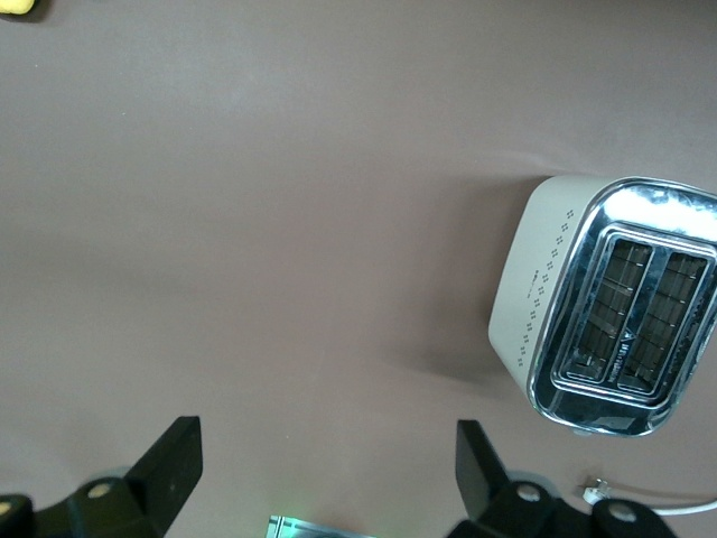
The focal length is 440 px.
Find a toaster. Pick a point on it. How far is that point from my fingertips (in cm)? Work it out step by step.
Where the fingertips would meet: at (332, 428), depth: about 16.4 cm
Toaster: at (601, 327), depth: about 42.0 cm
Ahead = object depth - fingertip depth = 42.0 - 16.4 = 25.6 cm
Right of the fingertips: about 24.5 cm
Down from the fingertips: about -0.4 cm
Total distance = sqrt(ahead^2 + right^2 + down^2) = sqrt(25.6^2 + 24.5^2 + (-0.4)^2) = 35.4 cm
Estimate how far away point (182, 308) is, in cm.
60.0
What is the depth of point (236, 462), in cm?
65.2
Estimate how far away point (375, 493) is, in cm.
65.8
